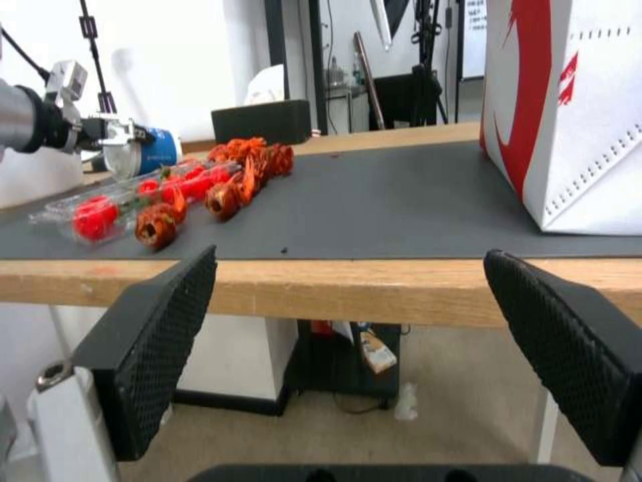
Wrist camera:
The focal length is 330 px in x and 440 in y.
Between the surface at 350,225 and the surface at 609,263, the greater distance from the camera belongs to the surface at 350,225.
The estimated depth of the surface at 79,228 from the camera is 322 millimeters.
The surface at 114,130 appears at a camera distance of 567 millimeters.
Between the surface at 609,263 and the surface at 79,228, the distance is 445 millimeters.
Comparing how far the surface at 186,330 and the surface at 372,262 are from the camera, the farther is the surface at 372,262.
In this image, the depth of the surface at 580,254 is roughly 216 millimeters.
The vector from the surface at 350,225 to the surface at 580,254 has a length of 173 millimeters.
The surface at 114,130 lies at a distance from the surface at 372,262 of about 547 millimeters.
